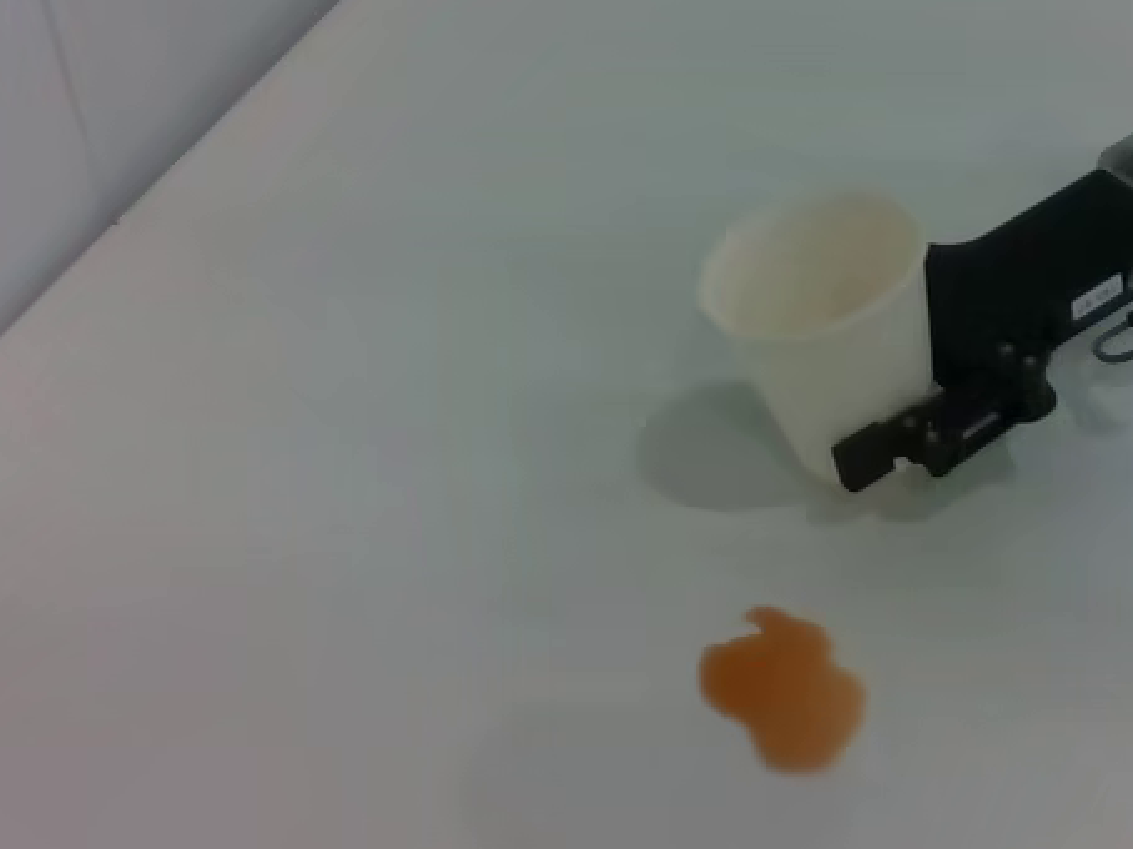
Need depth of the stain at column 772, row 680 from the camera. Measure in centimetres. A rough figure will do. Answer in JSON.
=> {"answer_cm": 47}
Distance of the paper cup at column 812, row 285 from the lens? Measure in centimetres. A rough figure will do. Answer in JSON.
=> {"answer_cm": 51}
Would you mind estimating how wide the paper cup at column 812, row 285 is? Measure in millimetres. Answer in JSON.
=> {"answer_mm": 68}
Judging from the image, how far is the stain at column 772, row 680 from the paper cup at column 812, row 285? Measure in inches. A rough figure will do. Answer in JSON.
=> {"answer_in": 5}
